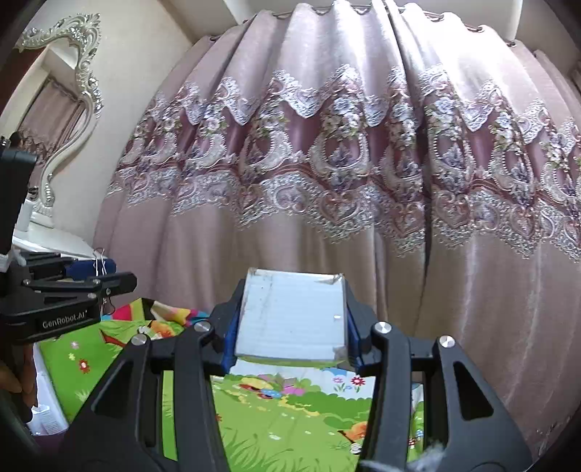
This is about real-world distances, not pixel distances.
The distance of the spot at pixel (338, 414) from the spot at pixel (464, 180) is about 27.0 inches.
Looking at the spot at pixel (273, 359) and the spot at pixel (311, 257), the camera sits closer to the spot at pixel (273, 359).
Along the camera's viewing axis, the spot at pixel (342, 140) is 24.7 inches out.
